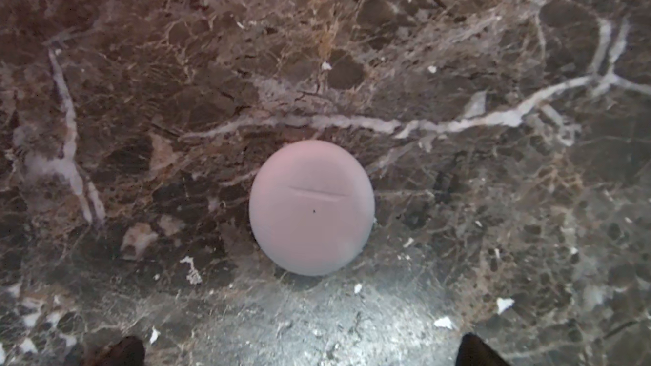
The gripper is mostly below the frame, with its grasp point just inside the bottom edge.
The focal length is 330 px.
sideways + vertical offset from gripper axis to the round pale pink charging case @ (311, 207) right 0.7 cm, up 1.9 cm
How far should the end effector advance along its axis to be level with the round pale pink charging case @ (311, 207)? 4.3 cm
